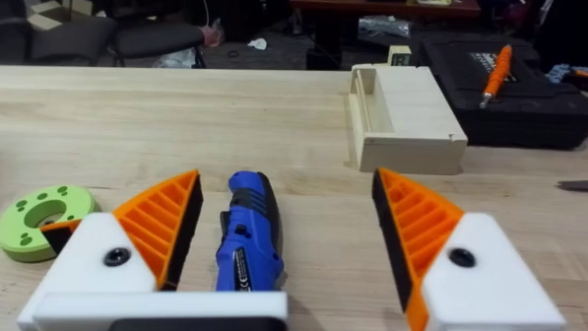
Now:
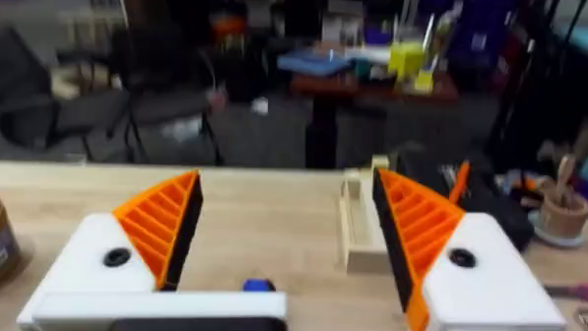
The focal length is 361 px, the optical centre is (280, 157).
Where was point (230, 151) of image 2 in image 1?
hidden
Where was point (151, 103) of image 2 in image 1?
[138, 34]
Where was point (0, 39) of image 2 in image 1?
out of view
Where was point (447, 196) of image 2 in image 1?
[486, 82]
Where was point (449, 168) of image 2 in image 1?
[486, 56]
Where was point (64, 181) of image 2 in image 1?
[20, 82]
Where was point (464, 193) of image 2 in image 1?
[507, 79]
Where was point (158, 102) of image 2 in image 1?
[145, 33]
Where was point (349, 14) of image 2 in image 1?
out of view
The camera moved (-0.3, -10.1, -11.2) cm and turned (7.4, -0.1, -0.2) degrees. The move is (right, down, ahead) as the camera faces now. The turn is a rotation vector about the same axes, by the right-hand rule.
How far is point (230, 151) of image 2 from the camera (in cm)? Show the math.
In image 1: hidden, so can't triangulate
Estimated depth ≈ 261.4 cm
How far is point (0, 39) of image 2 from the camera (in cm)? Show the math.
In image 1: out of view, so can't triangulate
Estimated depth ≈ 179.8 cm
